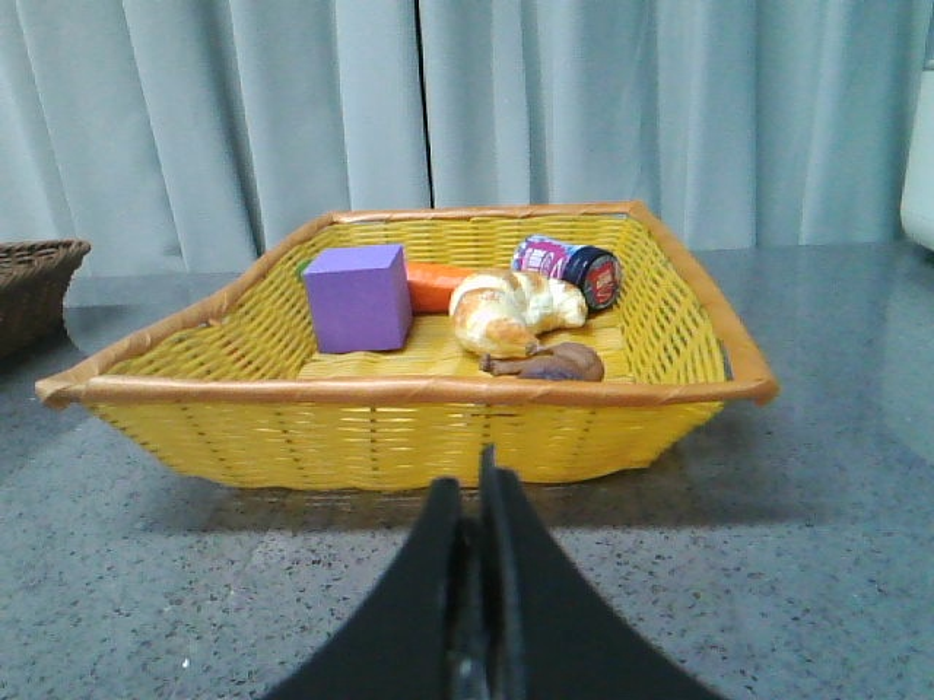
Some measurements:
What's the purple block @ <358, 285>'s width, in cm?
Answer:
The width of the purple block @ <358, 285> is 7.0 cm.
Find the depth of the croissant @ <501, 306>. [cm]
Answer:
From where the picture was taken, the croissant @ <501, 306> is about 45.9 cm away.
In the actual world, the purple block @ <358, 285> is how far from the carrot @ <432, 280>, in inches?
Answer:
Going straight from the purple block @ <358, 285> to the carrot @ <432, 280> covers 3.3 in.
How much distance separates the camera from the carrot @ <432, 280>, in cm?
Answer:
In this image, the depth of the carrot @ <432, 280> is roughly 54.6 cm.
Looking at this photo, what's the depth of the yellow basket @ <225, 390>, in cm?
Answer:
The yellow basket @ <225, 390> sits 27.6 cm from the camera.
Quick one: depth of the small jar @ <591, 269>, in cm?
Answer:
The small jar @ <591, 269> is at a depth of 51.6 cm.
